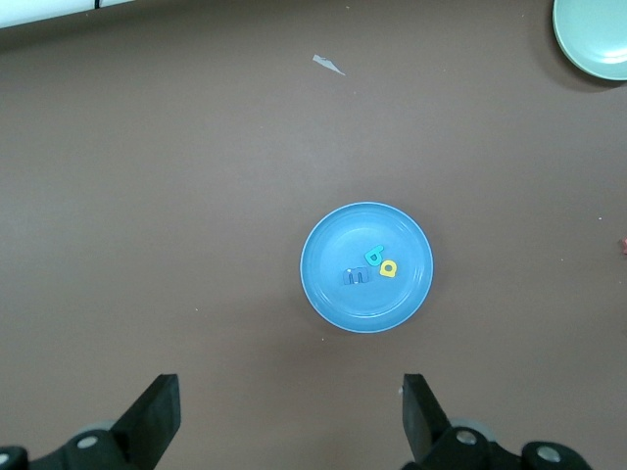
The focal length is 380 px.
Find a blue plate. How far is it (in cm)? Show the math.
Position in the image: (366, 259)
Edge pixels: (301, 267), (432, 267)
Size in pixels = 432 - 301 = 131 px
Physical size ≈ 19.5 cm
Distance = focal length * physical size / size in pixels = 380 * 19.5 / 131 = 56.6 cm
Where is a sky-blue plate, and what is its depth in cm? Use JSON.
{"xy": [591, 26], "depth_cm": 54.7}
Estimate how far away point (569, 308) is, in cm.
58.5
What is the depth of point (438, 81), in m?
0.56
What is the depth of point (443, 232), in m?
0.58
